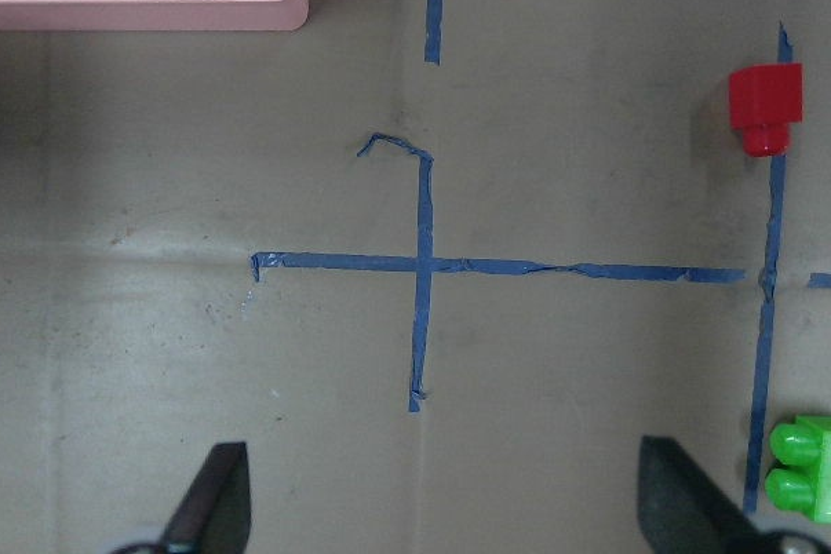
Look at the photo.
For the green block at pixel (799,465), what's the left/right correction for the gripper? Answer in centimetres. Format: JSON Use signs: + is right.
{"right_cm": 26.1}
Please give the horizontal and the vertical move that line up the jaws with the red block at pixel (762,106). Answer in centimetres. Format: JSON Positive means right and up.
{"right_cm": 21.9, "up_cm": 10.3}
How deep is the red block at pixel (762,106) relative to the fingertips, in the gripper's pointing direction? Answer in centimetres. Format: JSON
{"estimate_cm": 25.4}
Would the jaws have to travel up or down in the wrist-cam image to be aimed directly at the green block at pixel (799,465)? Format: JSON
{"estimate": "down"}
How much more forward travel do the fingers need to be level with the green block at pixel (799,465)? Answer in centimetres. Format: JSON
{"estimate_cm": 25.5}
